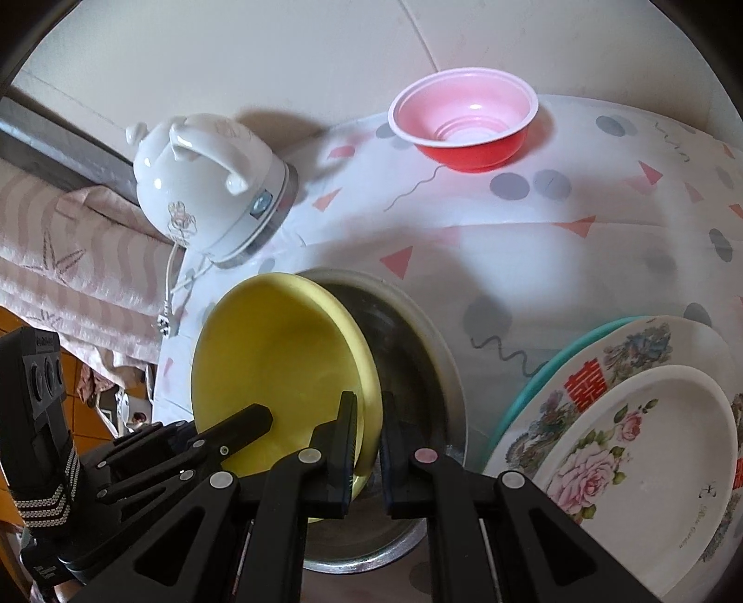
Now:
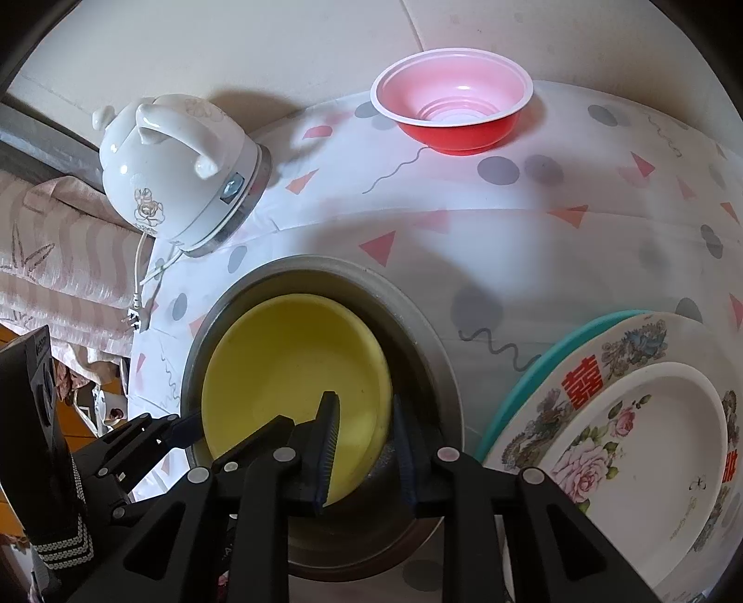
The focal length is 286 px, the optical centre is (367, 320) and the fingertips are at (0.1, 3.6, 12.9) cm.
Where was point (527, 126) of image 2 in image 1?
[536, 141]
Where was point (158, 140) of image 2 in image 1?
[191, 158]
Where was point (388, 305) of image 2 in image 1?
[402, 316]
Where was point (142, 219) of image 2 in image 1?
[175, 230]
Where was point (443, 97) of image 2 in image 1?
[457, 116]
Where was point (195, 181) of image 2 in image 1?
[226, 196]
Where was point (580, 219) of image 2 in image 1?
[587, 230]
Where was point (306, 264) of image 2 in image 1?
[328, 275]
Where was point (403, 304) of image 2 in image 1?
[417, 314]
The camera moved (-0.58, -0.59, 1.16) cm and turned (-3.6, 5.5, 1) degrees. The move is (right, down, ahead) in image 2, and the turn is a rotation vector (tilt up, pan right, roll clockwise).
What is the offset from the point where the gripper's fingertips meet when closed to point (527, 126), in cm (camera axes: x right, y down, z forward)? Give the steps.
Match in image 1: (536, 141)
Lens distortion: too large to triangulate
Depth: about 15.4 cm
Right of the camera: about 12.2 cm
Down from the camera: about -14.8 cm
Offset = (right, down, depth) - fingertips = (12.2, -14.8, 15.4) - (0.1, 3.6, 12.9) = (12.1, -18.4, 2.5) cm
If I closed now, would that point be between the fingertips? no
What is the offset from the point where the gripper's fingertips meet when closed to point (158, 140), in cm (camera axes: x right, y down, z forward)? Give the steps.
Match in image 1: (191, 158)
Lens distortion: too large to triangulate
Depth: about 14.4 cm
Right of the camera: about -16.4 cm
Down from the camera: about -14.2 cm
Offset = (right, down, depth) - fingertips = (-16.4, -14.2, 14.4) - (0.1, 3.6, 12.9) = (-16.5, -17.8, 1.5) cm
If I closed now, would that point be between the fingertips? no
